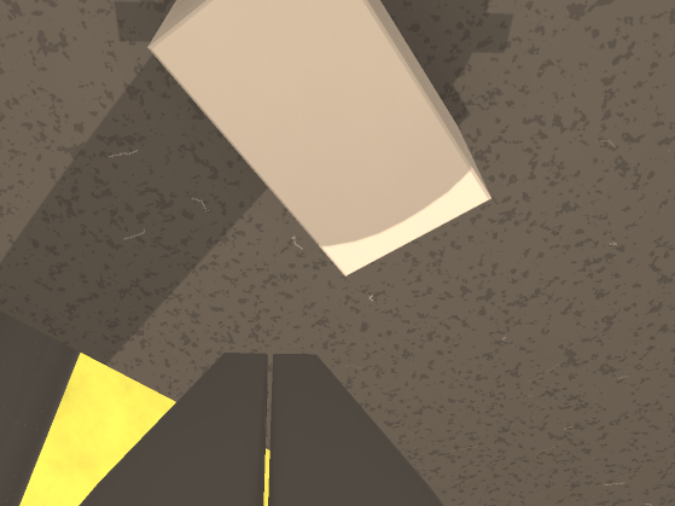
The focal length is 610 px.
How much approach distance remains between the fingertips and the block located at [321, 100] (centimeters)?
Around 7.9 centimeters forward.
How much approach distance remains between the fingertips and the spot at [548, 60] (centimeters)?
Around 12.7 centimeters forward.
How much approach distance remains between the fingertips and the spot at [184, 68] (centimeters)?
Around 7.9 centimeters forward.
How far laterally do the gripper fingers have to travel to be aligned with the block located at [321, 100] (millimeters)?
About 12 millimeters to the right.
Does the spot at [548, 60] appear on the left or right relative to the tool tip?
Confirmed: right.
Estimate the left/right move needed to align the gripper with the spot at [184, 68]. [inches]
Approximately 0.9 inches to the left.
